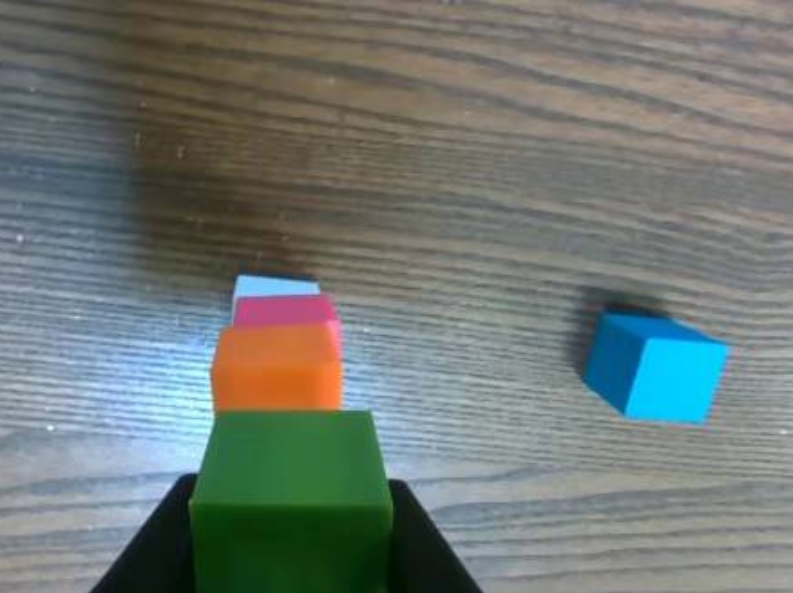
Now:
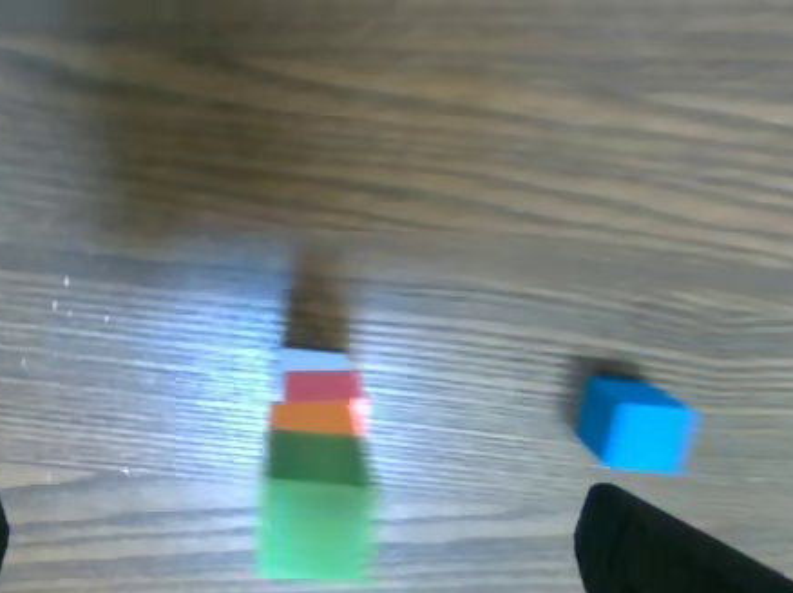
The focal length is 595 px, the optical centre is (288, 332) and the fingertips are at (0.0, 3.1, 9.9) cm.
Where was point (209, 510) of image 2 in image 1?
[152, 475]
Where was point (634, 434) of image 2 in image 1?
[663, 374]
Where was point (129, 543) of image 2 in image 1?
[56, 515]
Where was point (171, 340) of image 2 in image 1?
[100, 266]
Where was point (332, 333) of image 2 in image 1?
[298, 257]
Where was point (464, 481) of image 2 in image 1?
[456, 437]
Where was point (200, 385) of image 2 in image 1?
[138, 322]
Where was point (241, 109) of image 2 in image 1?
out of view
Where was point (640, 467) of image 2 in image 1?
[663, 418]
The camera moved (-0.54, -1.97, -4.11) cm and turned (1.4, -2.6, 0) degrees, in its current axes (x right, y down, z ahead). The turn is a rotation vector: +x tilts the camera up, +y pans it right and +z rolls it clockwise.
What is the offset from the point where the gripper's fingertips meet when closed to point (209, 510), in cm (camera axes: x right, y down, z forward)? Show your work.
Match in image 1: (152, 475)
Lens distortion: small
With the camera's turn undone = (152, 475) rotated by (-1.4, 2.6, 0) degrees = (179, 489)
Parallax in x = 179 - 209 = -30 px
Pixels from centre = 179 - 288 = -109 px
Depth = (focal length * move right - pixels from centre * move ahead) / parallax = (595 * (-0.54) - (-109) * (-4.11)) / (-30) = (-321.3 - 447.99) / (-30) = -769.29 / (-30) = 25.6 cm
Right of the camera = (x - centre x) * depth / focal length = (209 - 288) * 25.6 / 595 = -3.4 cm
Down from the camera = (y - centre y) * depth / focal length = (510 - 332) * 25.6 / 595 = 7.7 cm
Offset = (right, down, depth) - fingertips = (-3.4, 7.7, 25.6) - (0.0, 3.1, 9.9) = (-3.4, 4.6, 15.7) cm
Between the fingers? no
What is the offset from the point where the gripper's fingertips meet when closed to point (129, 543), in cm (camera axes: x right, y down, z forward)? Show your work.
Match in image 1: (56, 515)
Lens distortion: small
With the camera's turn undone = (56, 515) rotated by (-1.4, 2.6, 0) degrees = (85, 528)
Parallax in x = 85 - 129 = -44 px
Pixels from centre = 85 - 288 = -203 px
Depth = (focal length * move right - pixels from centre * move ahead) / parallax = (595 * (-0.54) - (-203) * (-4.11)) / (-44) = (-321.3 - 834.33) / (-44) = -1155.63 / (-44) = 26.3 cm
Right of the camera = (x - centre x) * depth / focal length = (129 - 288) * 26.3 / 595 = -7.0 cm
Down from the camera = (y - centre y) * depth / focal length = (543 - 332) * 26.3 / 595 = 9.3 cm
Offset = (right, down, depth) - fingertips = (-7.0, 9.3, 26.3) - (0.0, 3.1, 9.9) = (-7.0, 6.2, 16.4) cm
Between the fingers? no
